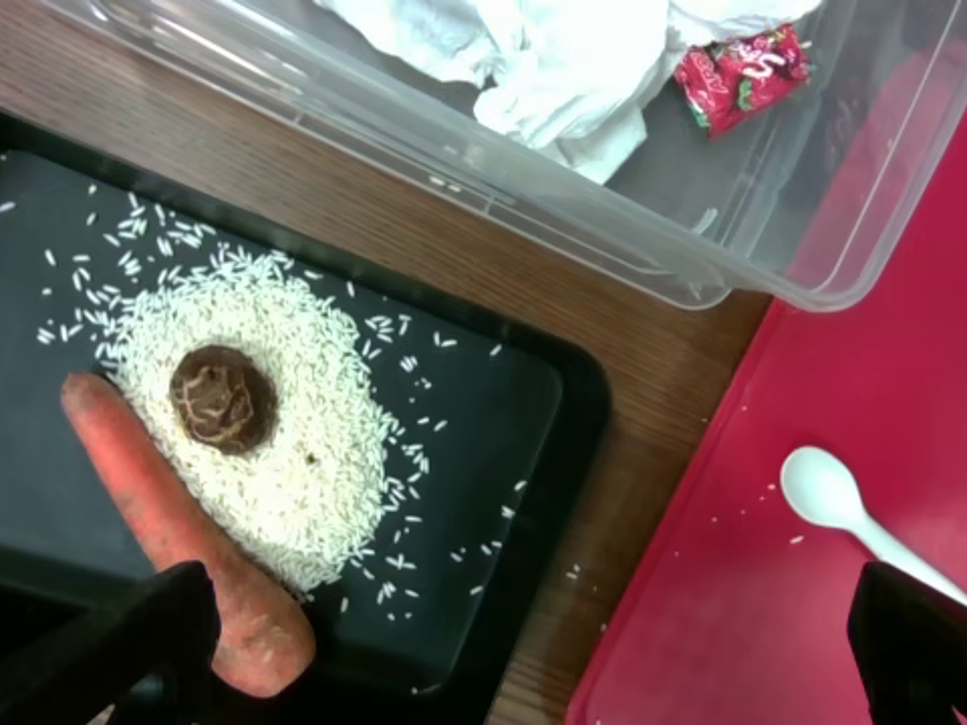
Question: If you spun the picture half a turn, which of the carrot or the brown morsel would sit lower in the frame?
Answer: the brown morsel

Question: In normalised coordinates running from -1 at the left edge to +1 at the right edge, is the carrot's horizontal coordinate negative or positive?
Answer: negative

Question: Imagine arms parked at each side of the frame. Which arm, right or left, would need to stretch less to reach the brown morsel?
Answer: left

